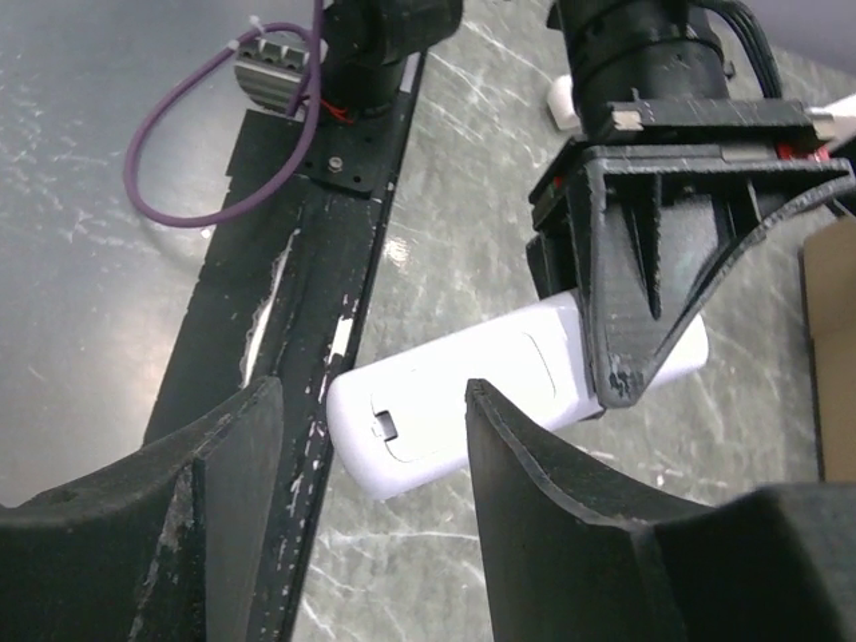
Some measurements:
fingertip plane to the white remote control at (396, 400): 0.02 m
